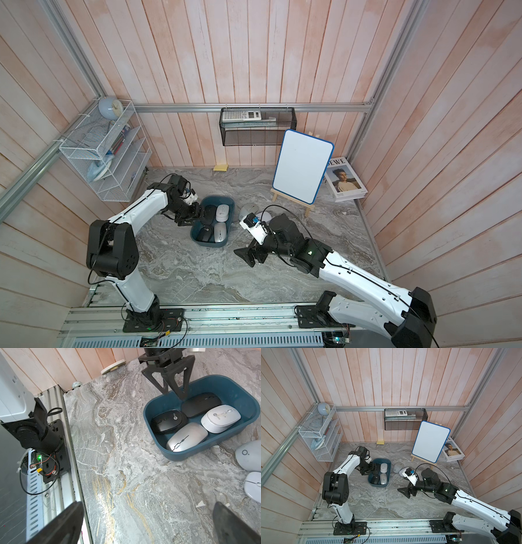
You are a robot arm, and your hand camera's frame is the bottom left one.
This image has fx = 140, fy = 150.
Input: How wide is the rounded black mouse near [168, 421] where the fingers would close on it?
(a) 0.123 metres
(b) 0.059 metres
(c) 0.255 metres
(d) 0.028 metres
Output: b
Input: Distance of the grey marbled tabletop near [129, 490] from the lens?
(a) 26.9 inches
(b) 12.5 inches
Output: b
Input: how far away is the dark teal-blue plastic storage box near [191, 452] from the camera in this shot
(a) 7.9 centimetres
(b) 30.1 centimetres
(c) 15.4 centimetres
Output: b
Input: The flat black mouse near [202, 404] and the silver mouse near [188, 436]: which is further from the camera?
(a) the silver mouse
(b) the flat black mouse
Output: b
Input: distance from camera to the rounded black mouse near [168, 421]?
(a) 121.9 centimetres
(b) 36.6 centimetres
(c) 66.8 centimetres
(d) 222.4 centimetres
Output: b
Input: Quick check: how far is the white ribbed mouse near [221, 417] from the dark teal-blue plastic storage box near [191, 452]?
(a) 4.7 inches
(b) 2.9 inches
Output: a
